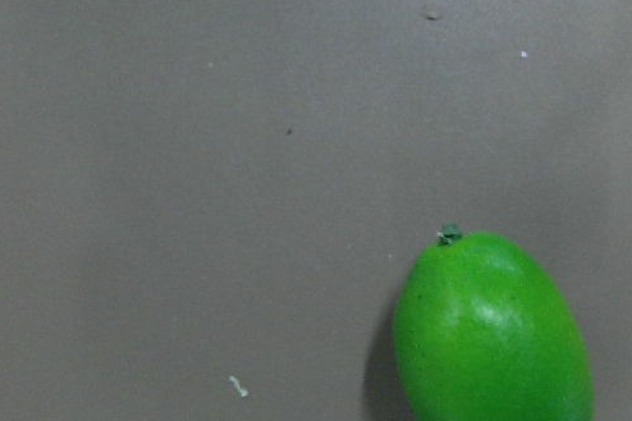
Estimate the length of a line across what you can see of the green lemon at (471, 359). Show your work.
Physical size: about 4.9 cm
Edges: (404, 386), (572, 319)
Size in pixels = sqrt((572 - 404)^2 + (386 - 319)^2) = 181 px
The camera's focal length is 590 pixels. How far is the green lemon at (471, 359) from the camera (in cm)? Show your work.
Depth = focal length * physical size / size in pixels = 590 * 4.9 / 181 = 16.0 cm
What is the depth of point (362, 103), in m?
0.19
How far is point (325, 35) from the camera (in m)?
0.19
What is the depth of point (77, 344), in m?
0.19
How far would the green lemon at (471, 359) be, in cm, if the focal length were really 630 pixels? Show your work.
Depth = focal length * physical size / size in pixels = 630 * 4.9 / 181 = 17.1 cm
